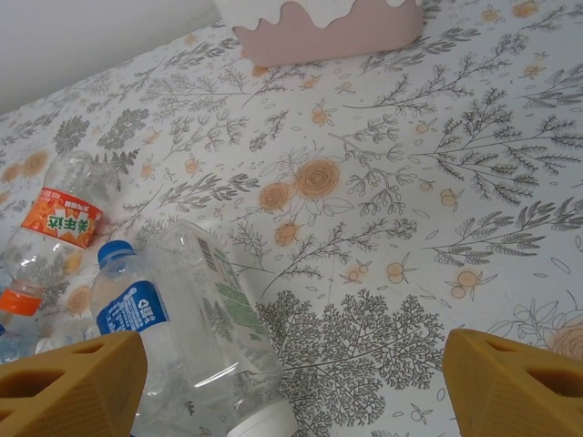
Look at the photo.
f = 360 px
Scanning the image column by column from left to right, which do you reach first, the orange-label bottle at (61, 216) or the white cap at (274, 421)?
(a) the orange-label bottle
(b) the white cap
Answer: a
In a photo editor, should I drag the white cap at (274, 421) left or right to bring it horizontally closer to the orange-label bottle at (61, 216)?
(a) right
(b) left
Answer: b
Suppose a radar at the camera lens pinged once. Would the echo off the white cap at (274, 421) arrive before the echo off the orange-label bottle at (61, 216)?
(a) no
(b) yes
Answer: b
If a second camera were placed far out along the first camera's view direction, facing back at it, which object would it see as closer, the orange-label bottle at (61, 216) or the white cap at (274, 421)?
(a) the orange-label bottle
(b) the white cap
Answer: a
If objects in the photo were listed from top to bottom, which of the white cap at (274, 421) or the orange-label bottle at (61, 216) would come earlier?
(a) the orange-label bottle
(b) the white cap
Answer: a
